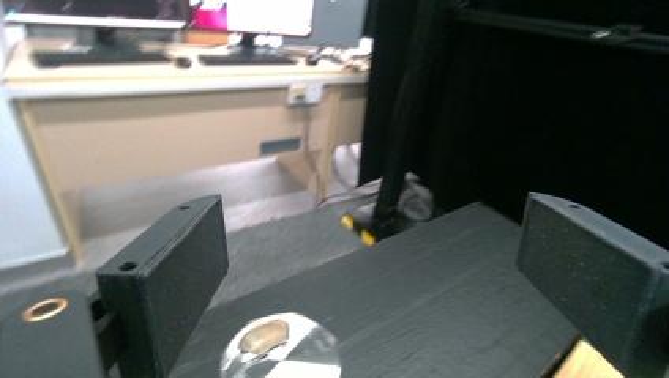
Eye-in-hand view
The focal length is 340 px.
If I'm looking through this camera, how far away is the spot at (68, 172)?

Roughly 139.1 centimetres.

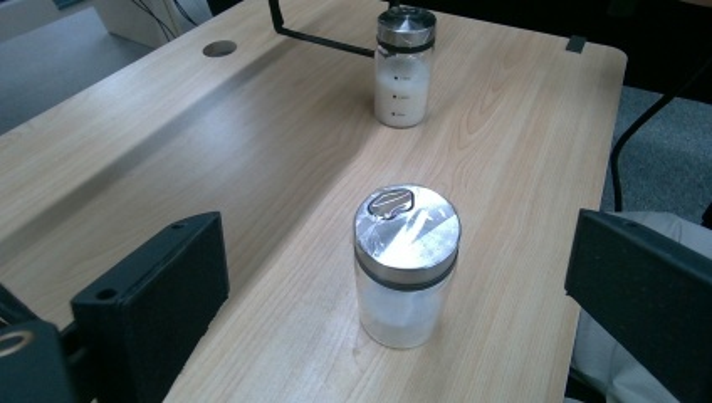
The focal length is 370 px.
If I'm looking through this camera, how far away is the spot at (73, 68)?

Roughly 197.9 centimetres.

